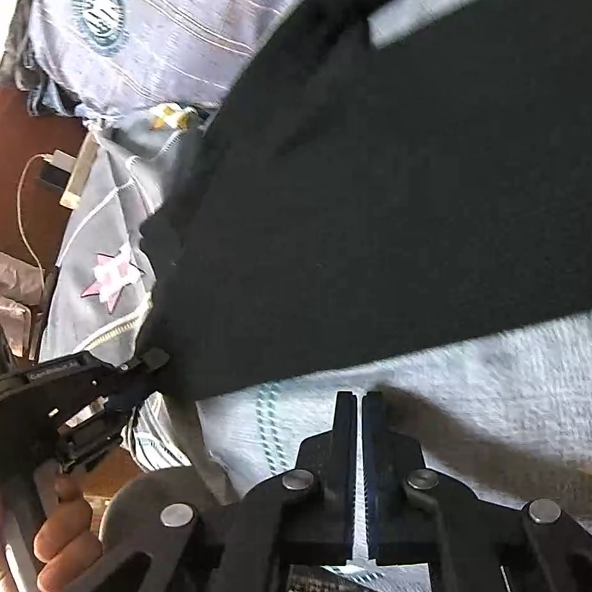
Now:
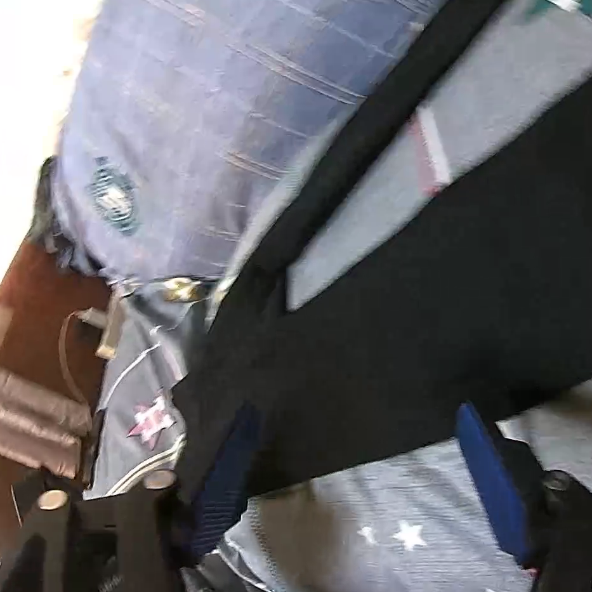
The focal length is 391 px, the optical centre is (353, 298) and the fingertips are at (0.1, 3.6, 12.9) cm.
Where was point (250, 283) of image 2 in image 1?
[303, 31]
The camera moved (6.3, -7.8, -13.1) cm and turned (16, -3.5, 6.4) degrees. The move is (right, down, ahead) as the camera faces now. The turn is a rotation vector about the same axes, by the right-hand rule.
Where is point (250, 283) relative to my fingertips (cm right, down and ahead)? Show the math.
Match in image 1: (303, 31)
Lens distortion: too large to triangulate
Estimated depth ≈ 36.2 cm
Right of the camera ≈ -9.8 cm
Down from the camera ≈ -1.5 cm
From the fingertips = (right, down, depth) − fingertips = (-9.8, -1.5, 36.2) − (0.1, 3.6, 12.9) = (-9.9, -5.1, 23.3) cm
Between the fingers? no
